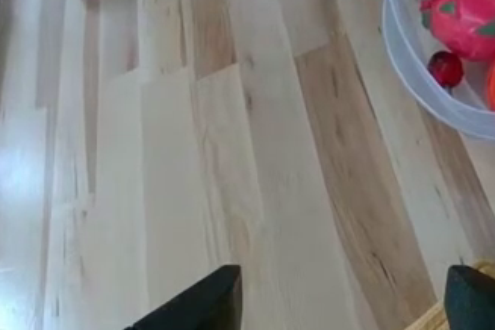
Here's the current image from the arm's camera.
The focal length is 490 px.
Quick one, camera's view: which side of the pink fruit at pixel (480, 11) is closer to the gripper, left or right? Answer: left
Which side of the pink fruit at pixel (480, 11) is its far side from the gripper, left or right, as the camera sees it? Answer: right
